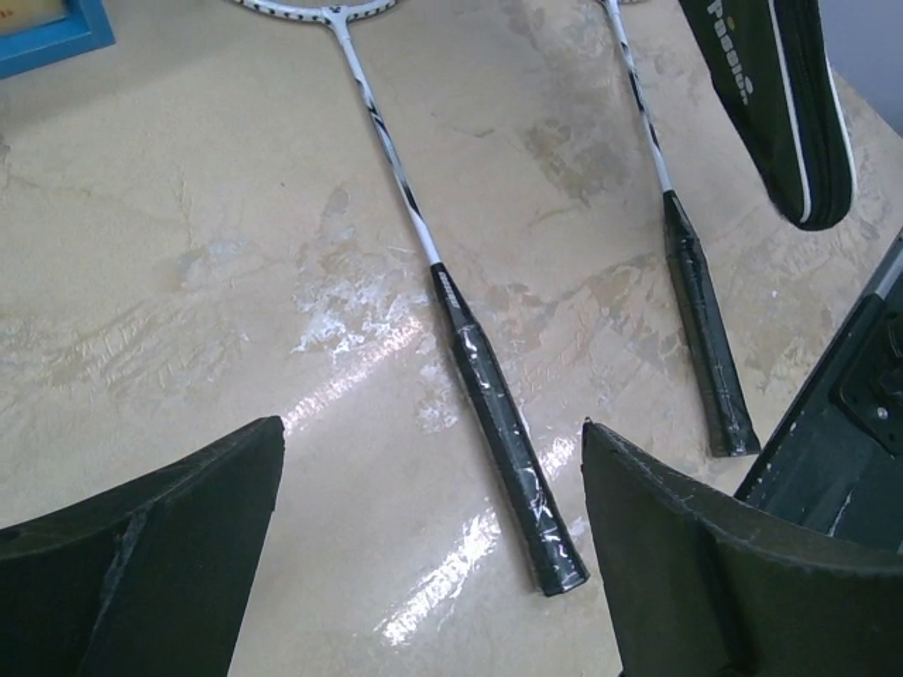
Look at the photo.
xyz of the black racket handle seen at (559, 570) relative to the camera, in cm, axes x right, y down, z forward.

(5.4, 12.5, 30.1)

